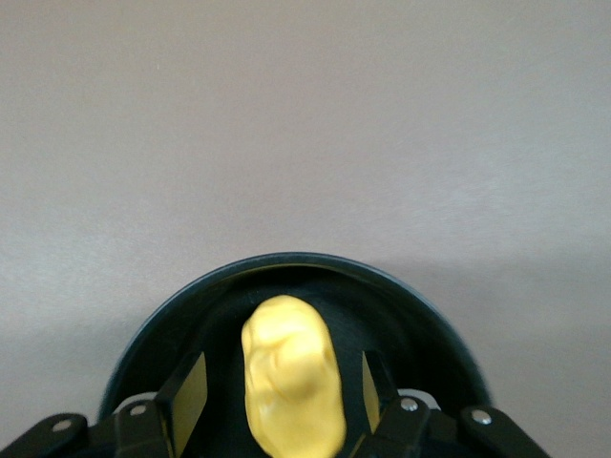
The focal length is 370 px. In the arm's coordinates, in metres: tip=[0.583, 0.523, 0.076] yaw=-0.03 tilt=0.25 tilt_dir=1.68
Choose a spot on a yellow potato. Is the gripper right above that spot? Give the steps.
Yellow potato: at (293, 385)
Going straight down, the gripper lands at: (288, 353)
Error right in the picture ≈ 0.002 m
Error up in the picture ≈ -0.016 m
Picture right, in the arm's axes = (cos(yaw), sin(yaw)) = (cos(-0.03), sin(-0.03)) = (1.000, -0.030)
Picture up, in the arm's axes = (-sin(yaw), cos(yaw)) = (0.030, 1.000)
Move = error right × picture right + error up × picture up = 0.002 × (1.000, -0.030) + (-0.016) × (0.030, 1.000) = (0.002, -0.016) m
Target = tip + move = (0.583, 0.523) + (0.002, -0.016) = (0.585, 0.507) m
Length of the move = √(0.002² + (-0.016)²) = 0.016 m
Lined up (within 0.02 m)? 0.016 < 0.02, so yes
